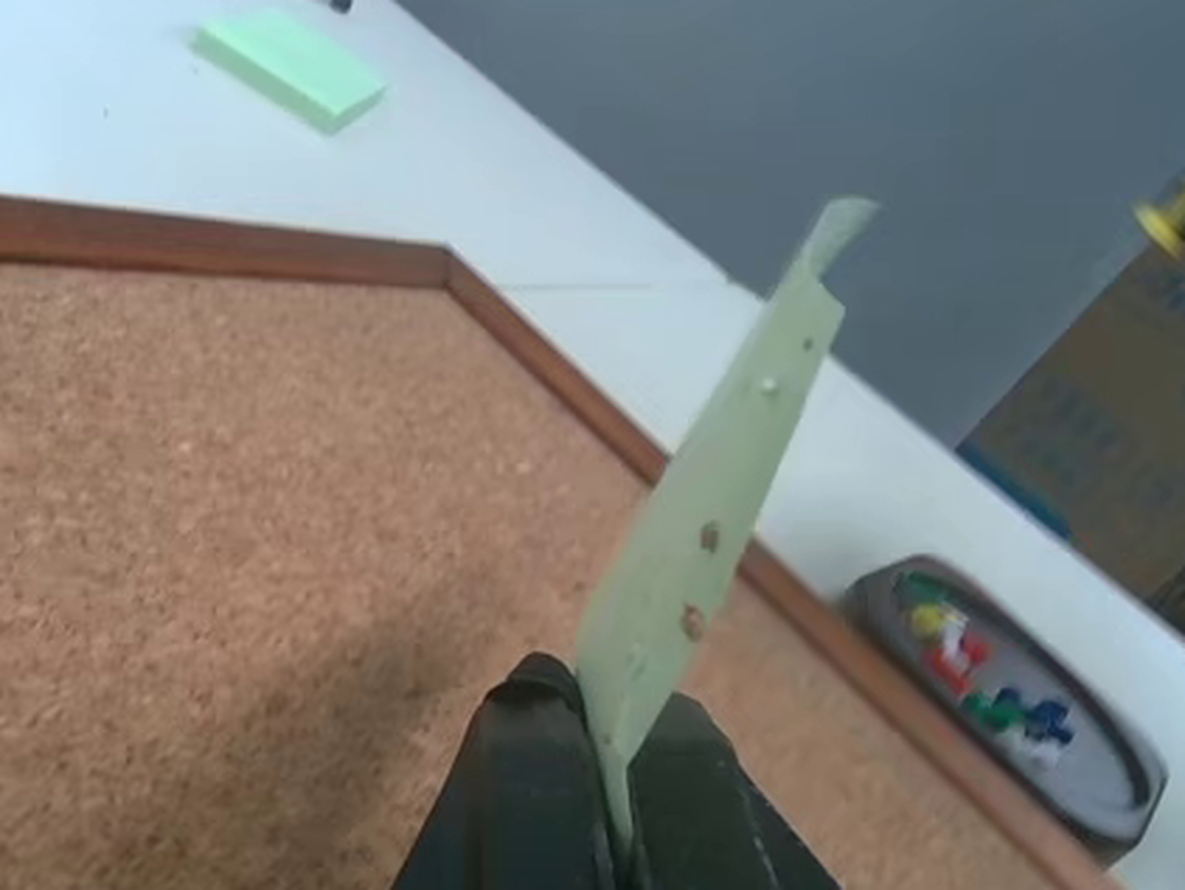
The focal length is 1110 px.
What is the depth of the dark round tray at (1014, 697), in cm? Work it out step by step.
True size ~ 8.9 cm
Edge pixels: (879, 571), (1148, 822)
Size in the image = sqrt((1148 - 879)**2 + (822 - 571)**2) = 368 px
Distance = focal length * true size / size in the image = 1110 * 8.9 / 368 = 26.8 cm
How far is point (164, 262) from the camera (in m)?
0.209
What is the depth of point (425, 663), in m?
0.164
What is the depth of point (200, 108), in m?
0.325
